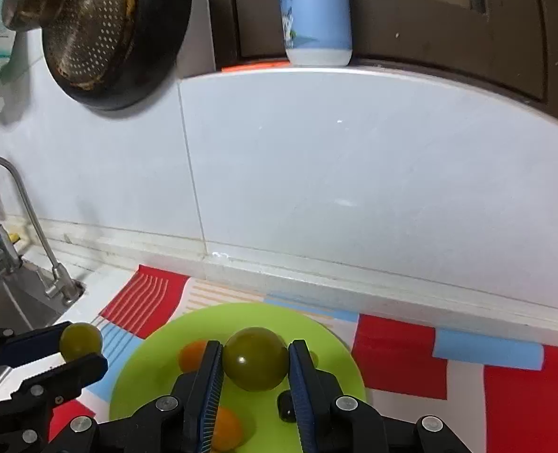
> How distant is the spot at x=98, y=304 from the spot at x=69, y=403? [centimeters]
About 15.5 cm apart.
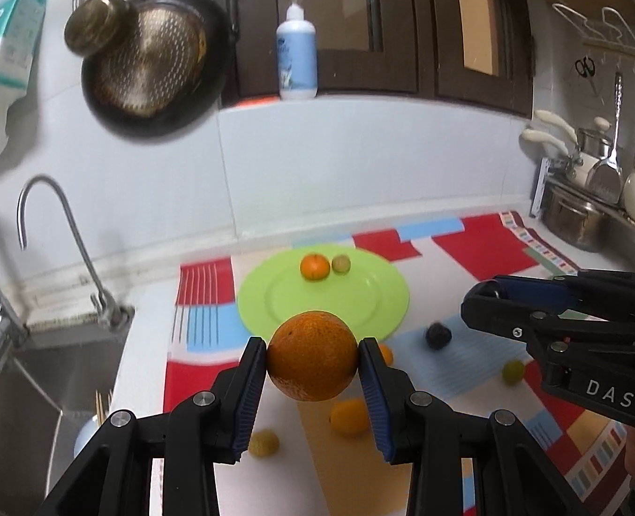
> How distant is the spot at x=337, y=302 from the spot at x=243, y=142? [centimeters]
About 26.0 cm apart.
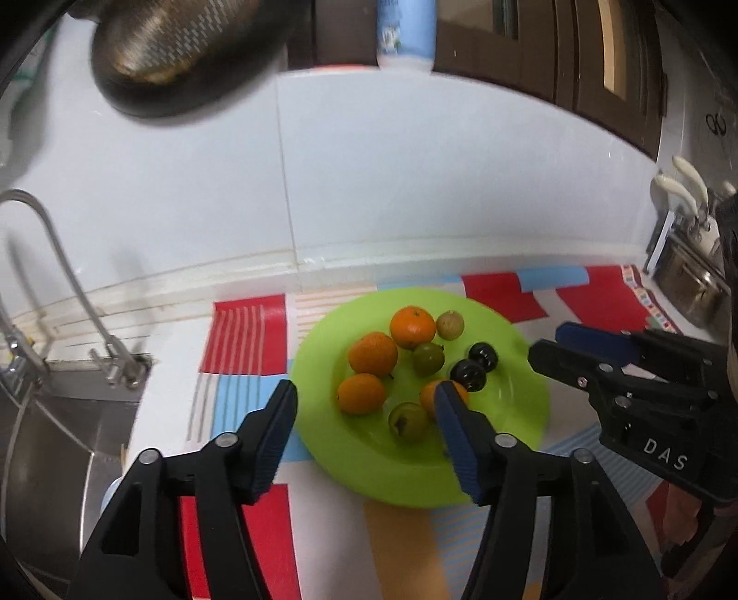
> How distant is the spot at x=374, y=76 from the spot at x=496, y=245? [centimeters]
About 24.3 cm apart.
